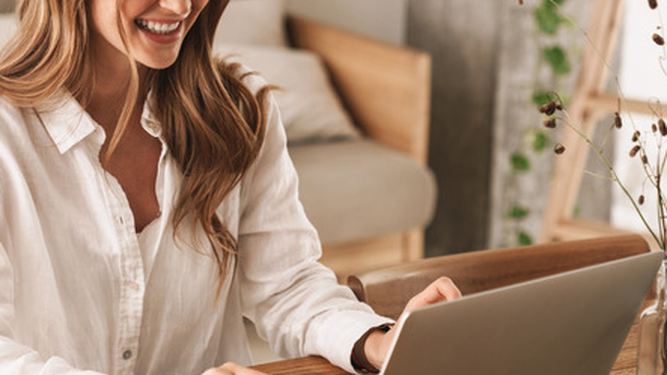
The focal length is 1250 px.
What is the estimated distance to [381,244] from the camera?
357 cm

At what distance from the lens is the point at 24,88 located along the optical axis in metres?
1.44

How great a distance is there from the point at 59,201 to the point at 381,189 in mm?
2044

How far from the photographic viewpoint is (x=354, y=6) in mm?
4251

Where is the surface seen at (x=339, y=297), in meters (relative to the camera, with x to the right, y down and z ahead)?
(0.01, 0.13, 1.50)

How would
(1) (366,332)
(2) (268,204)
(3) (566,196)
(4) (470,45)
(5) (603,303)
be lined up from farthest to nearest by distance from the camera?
(4) (470,45), (3) (566,196), (2) (268,204), (1) (366,332), (5) (603,303)

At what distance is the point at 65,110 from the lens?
1.46 m

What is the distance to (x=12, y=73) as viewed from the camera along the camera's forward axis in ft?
4.82

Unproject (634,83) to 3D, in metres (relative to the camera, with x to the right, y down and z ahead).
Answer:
(0.88, -0.31, 3.71)

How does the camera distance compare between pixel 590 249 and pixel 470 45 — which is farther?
pixel 470 45

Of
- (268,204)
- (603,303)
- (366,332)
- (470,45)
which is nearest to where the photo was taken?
(603,303)

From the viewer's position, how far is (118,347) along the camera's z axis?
4.92ft

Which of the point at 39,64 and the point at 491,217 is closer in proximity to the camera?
the point at 39,64

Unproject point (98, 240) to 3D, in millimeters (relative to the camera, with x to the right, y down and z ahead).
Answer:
(-276, 62, 1467)

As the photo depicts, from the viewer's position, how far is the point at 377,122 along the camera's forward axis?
3702 millimetres

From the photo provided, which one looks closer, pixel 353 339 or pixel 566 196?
pixel 353 339

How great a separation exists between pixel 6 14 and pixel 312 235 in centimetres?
222

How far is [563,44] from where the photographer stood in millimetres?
3736

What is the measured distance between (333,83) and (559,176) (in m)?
0.89

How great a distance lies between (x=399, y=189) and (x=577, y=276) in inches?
96.5

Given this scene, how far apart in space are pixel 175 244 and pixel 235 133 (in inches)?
6.4

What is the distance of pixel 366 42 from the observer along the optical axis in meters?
3.66

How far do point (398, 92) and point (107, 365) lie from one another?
7.11 ft
